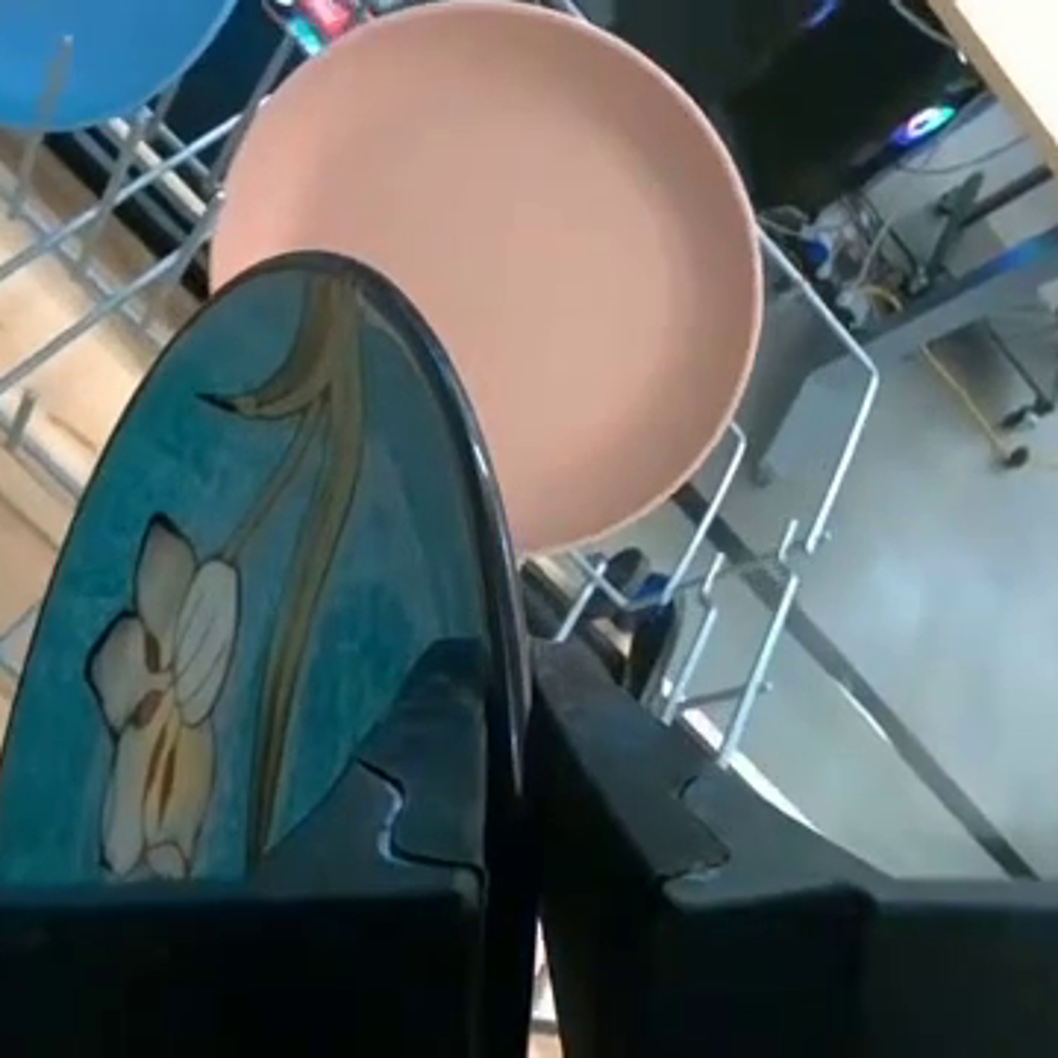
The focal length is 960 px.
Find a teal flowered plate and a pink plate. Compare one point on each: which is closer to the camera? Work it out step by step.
Teal flowered plate: pixel (263, 615), depth ≈ 16.4 cm
Pink plate: pixel (542, 265), depth ≈ 34.6 cm
Compare the depths: 16.4 < 34.6
Answer: teal flowered plate
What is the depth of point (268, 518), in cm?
16.5
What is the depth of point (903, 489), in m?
2.274
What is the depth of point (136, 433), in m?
0.210
